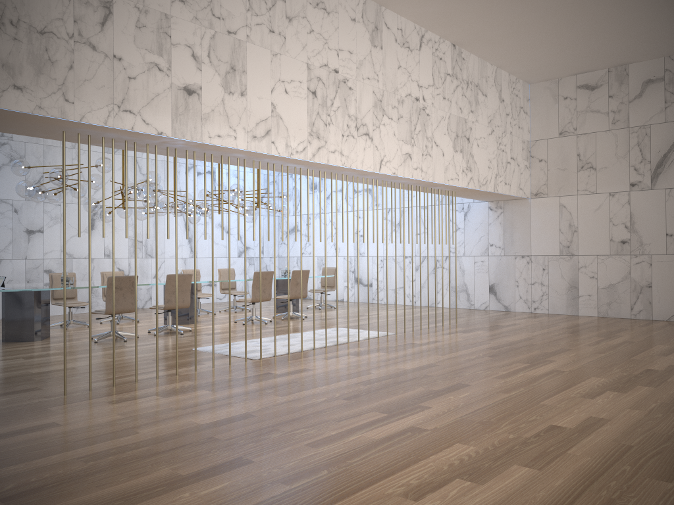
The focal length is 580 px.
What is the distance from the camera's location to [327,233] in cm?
1668

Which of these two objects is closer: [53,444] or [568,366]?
[53,444]

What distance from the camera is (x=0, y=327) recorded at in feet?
35.1

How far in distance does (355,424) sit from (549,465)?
1.45 meters

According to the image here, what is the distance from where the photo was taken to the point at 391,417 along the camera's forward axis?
457cm

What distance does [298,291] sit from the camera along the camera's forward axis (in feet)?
38.6

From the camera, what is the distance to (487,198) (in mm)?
12629

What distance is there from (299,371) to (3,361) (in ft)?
12.4

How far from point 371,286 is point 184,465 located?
12220 millimetres

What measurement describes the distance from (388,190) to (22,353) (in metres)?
9.76

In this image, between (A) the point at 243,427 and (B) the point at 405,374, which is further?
(B) the point at 405,374

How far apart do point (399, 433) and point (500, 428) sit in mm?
762

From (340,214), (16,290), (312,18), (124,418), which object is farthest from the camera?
(340,214)

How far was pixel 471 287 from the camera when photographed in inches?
539

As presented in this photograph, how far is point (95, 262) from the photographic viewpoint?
44.6 feet

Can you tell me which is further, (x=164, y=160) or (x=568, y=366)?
(x=164, y=160)

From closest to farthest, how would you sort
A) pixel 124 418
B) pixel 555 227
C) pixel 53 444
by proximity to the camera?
1. pixel 53 444
2. pixel 124 418
3. pixel 555 227

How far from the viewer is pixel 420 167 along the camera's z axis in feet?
31.0

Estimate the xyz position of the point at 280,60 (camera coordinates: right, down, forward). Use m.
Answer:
(-0.69, -2.35, 7.12)

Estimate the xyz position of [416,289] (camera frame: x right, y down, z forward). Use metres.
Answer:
(2.00, 0.94, 14.69)

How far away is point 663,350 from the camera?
25.2ft

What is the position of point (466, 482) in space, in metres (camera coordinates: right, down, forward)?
(0.72, 1.29, 3.26)

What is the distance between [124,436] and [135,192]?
8.83ft
